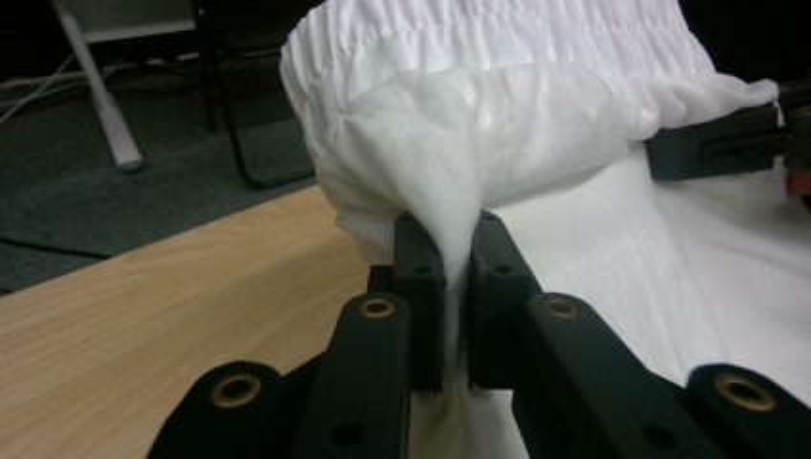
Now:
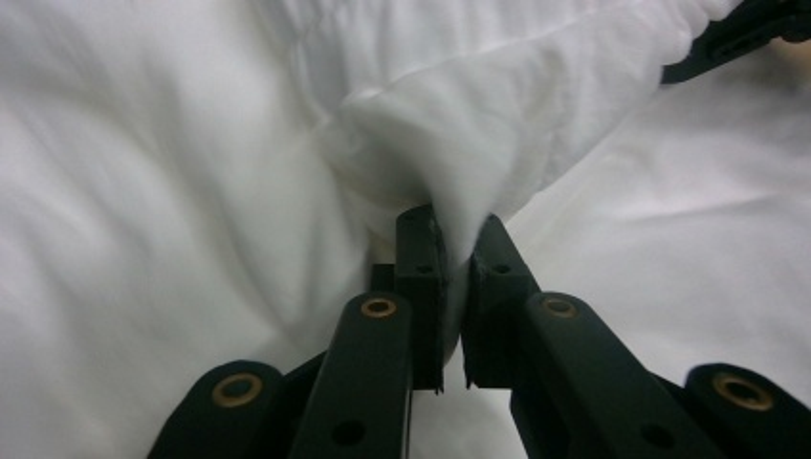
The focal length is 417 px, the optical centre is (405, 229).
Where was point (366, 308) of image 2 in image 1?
on the gripper
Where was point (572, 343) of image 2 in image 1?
on the gripper
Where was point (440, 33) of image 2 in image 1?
out of view
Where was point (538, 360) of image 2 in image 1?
on the gripper
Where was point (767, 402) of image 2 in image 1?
on the gripper
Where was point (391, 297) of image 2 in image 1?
on the gripper
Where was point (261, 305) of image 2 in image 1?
out of view
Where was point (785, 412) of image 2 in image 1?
on the gripper
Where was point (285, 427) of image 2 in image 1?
on the gripper
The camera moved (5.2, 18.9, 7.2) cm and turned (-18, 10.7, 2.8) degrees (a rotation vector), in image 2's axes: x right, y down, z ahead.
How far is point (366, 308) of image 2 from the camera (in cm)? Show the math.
In image 1: it moves with the camera, so can't triangulate
Depth: about 7.1 cm
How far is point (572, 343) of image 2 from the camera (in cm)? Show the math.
In image 1: it moves with the camera, so can't triangulate
Depth: about 6.2 cm
